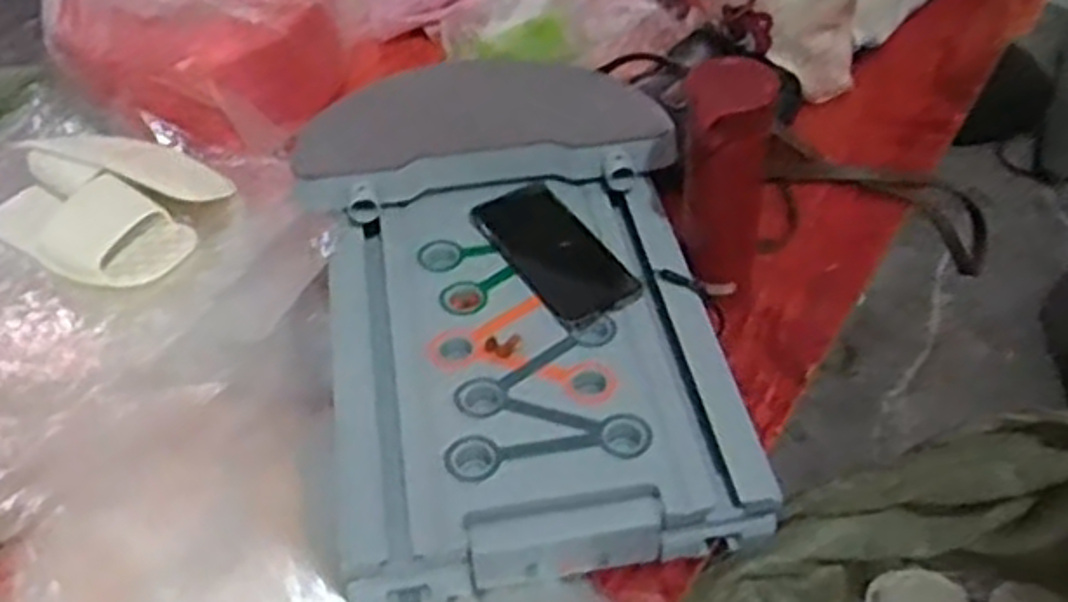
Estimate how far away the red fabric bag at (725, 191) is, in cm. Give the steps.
Opposite edges: (731, 56), (731, 295)
Real size parallel to the image plane ≈ 19.2 cm
Size in pixels = 295 - 56 = 239 px
Focal length ≈ 1030 px
Depth = focal length × real size / size in pixels = 1030 × 19.2 / 239 = 82.7 cm
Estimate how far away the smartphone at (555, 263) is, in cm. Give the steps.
Opposite edges: (500, 196), (608, 312)
Real size parallel to the image plane ≈ 13.4 cm
Size in pixels = √((608 - 500)² + (312 - 196)²) = 158 px
Depth = focal length × real size / size in pixels = 1030 × 13.4 / 158 = 87.4 cm
